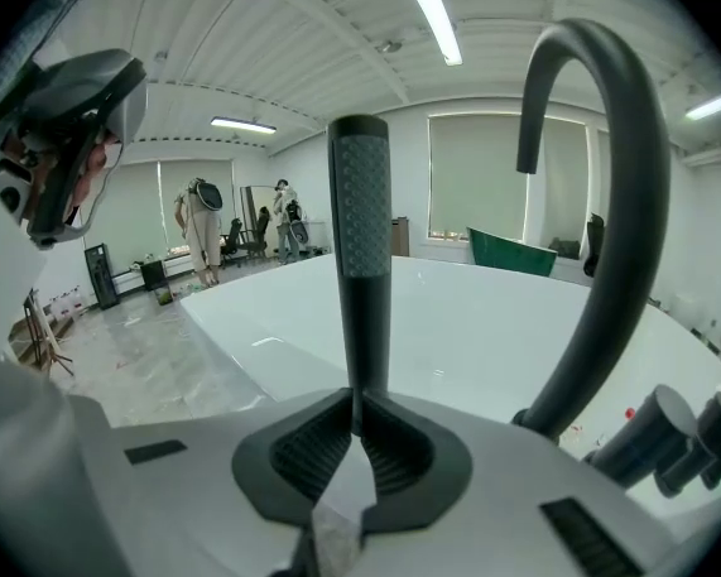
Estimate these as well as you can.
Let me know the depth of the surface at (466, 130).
Looks like 2.48m.
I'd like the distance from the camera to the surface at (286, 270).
0.68m, roughly.
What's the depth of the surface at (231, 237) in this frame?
It's about 3.68m away.
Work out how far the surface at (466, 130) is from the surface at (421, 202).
Estimated: 1.53m.
